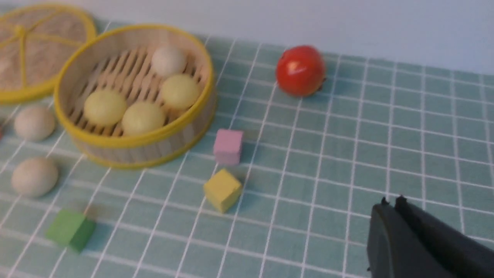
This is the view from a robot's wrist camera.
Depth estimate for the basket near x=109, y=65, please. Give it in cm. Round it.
Close to 56cm.
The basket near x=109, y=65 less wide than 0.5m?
yep
